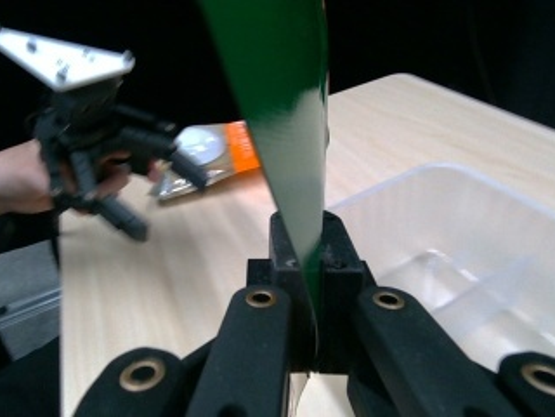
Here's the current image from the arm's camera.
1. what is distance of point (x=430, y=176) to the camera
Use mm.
306
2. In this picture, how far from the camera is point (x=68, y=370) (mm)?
304
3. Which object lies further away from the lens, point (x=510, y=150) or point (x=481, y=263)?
point (x=510, y=150)
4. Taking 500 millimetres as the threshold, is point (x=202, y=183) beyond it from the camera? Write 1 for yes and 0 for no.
0
